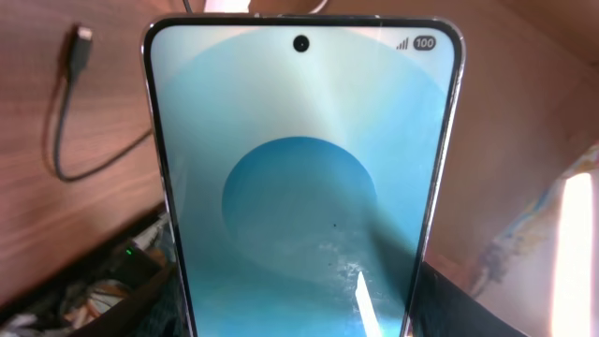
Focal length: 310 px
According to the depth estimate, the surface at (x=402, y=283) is 0.08m from the camera.
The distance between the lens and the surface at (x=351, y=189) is 0.08m.
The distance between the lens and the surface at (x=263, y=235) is 0.08m.
